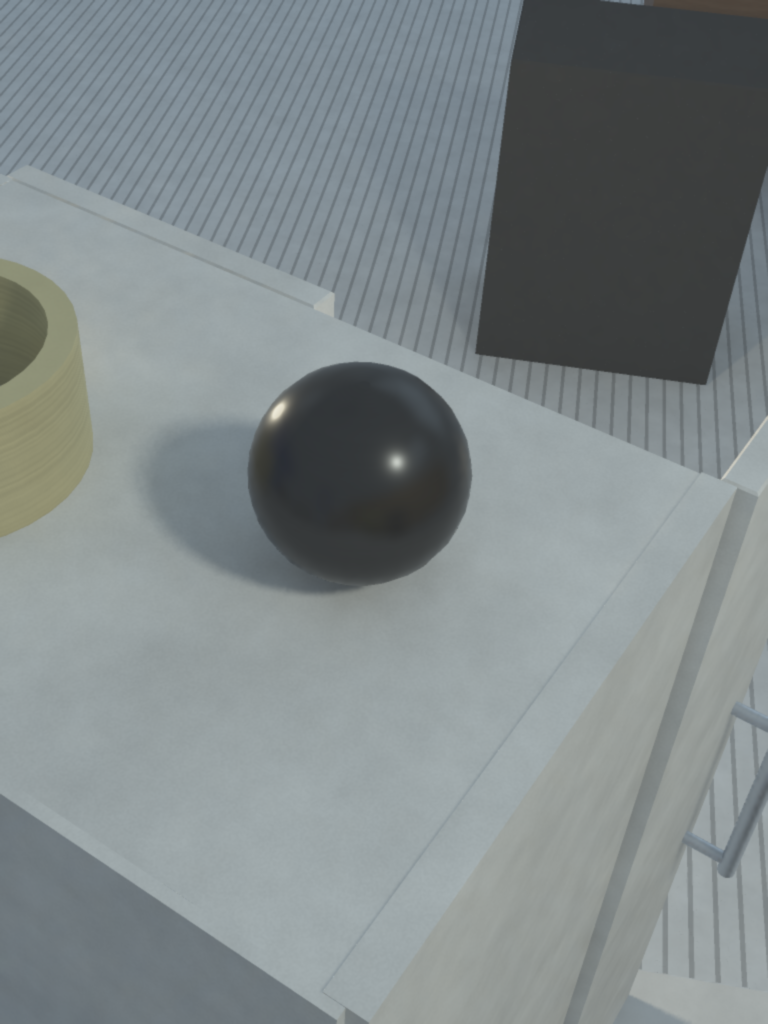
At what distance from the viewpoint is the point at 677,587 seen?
41.4cm

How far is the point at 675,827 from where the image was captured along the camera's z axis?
0.706 meters

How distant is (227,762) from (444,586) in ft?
0.299

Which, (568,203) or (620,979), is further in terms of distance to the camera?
(568,203)

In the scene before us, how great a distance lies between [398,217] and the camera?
10.072 feet

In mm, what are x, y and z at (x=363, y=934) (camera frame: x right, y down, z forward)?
(-5, 102, 309)

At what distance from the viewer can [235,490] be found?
42.2 centimetres

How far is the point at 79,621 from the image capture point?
37.7 cm

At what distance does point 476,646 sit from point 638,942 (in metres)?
0.536

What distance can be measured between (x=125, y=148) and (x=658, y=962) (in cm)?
240.1

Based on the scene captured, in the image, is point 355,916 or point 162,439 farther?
point 162,439

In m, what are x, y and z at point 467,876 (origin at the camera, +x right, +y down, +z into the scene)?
(0.021, 0.092, 0.321)

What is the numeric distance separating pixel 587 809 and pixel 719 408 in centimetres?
224.7

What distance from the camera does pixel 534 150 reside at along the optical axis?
2.348 meters

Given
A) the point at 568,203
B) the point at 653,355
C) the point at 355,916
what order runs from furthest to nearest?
the point at 653,355 > the point at 568,203 > the point at 355,916

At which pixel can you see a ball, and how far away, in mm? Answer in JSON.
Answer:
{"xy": [359, 473], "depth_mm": 347}

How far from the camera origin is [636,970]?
0.937 metres

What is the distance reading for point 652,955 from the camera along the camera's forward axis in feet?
5.618
